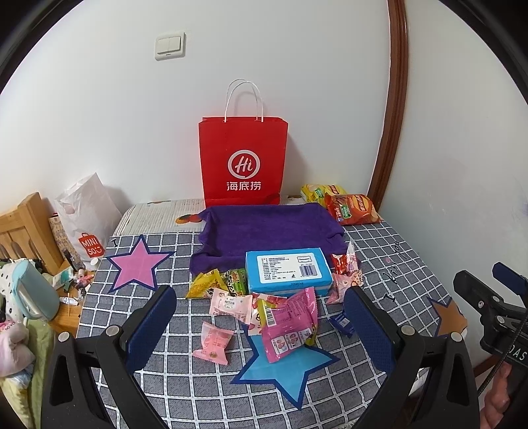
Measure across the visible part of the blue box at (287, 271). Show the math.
Physical size: about 15.8 cm
Edge pixels: (246, 273), (330, 270)
Apparent size = sqrt((330 - 246)^2 + (273 - 270)^2) = 84 px
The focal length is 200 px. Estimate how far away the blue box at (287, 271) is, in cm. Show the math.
Distance from the camera = focal length * physical size / apparent size = 200 * 15.8 / 84 = 37.6 cm
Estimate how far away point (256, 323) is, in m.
0.319
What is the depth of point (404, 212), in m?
0.661
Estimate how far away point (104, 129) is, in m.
0.445
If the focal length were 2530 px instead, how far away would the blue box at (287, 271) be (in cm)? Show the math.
Distance from the camera = focal length * physical size / apparent size = 2530 * 15.8 / 84 = 475.9 cm
